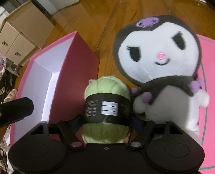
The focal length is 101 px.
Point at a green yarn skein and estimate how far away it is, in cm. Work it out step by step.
Position in the image: (107, 87)
Opposite edges: (84, 109), (129, 110)
Size in pixels = sqrt((129 - 84)^2 + (110 - 109)^2) = 45 px
True size: about 6.1 cm
Depth = focal length * true size / size in pixels = 101 * 6.1 / 45 = 13.7 cm
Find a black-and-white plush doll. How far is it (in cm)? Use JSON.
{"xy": [161, 60], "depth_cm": 9.3}
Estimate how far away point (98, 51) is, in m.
0.277
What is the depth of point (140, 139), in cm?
6.2
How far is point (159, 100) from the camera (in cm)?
10.2
